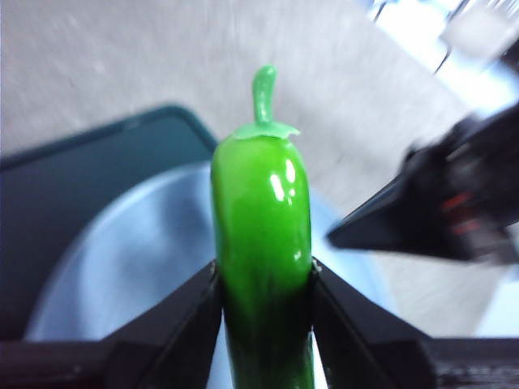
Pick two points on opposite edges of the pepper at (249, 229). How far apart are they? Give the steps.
Physical size ≈ 2.9 cm
Endpoints: (215, 232), (310, 225)
Apparent size = √((310 - 215)² + (232 - 225)²) = 95 px
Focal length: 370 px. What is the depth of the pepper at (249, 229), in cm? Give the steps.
Distance from the camera = focal length · physical size / apparent size = 370 · 2.9 / 95 = 11.3 cm
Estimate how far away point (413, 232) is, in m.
0.210
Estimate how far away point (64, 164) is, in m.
0.341
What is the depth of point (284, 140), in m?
0.113
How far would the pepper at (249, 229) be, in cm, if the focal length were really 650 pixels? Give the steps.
Distance from the camera = focal length · physical size / apparent size = 650 · 2.9 / 95 = 19.8 cm
